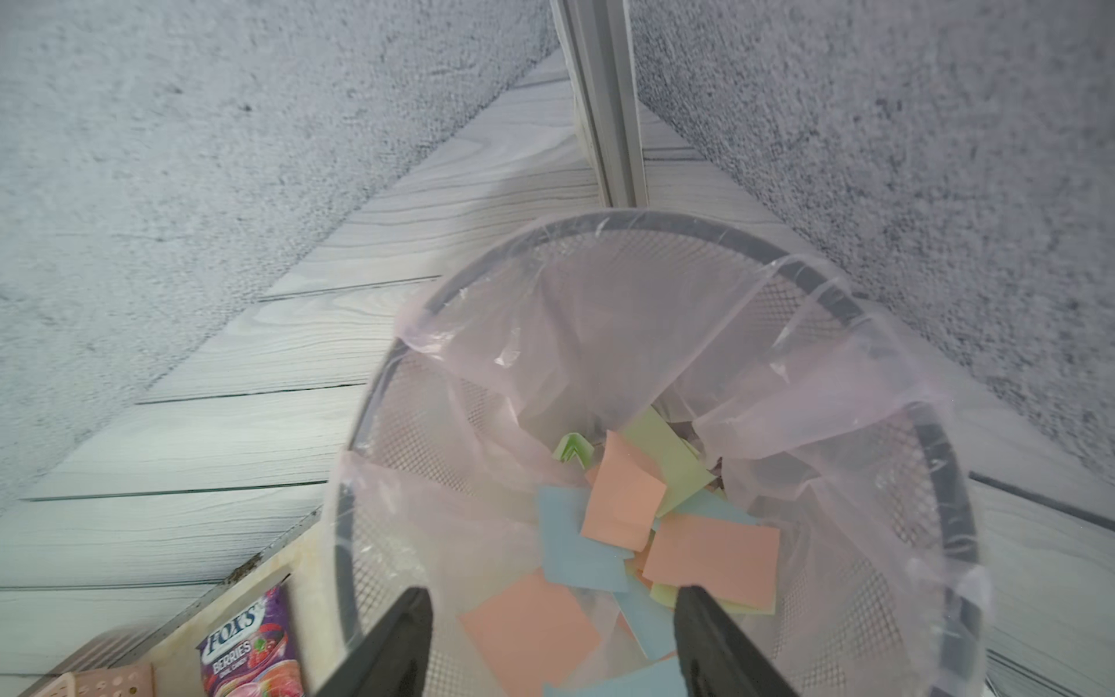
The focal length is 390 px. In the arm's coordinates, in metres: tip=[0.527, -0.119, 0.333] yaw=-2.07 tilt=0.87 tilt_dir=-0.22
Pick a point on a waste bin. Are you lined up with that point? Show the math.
Waste bin: pixel (942, 459)
Spot straight below the gripper: (642, 546)
Offset right in the image ≈ 0.110 m
Offset up in the image ≈ 0.033 m
Image right, in the arm's axes = (cos(yaw), sin(yaw)) = (cos(-2.07), sin(-2.07)) = (-0.479, -0.878)
Image up, in the arm's axes = (-sin(yaw), cos(yaw)) = (0.878, -0.479)
Move = offset right × image right + offset up × image up = 0.110 × (-0.479, -0.878) + 0.033 × (0.878, -0.479) = (-0.024, -0.112) m
New position = tip + move = (0.527, -0.119) + (-0.024, -0.112) = (0.503, -0.231) m
Distance to move = √((-0.024)² + (-0.112)²) = 0.115 m
Lined up (within 0.02 m)? 0.115 ≥ 0.02, so no
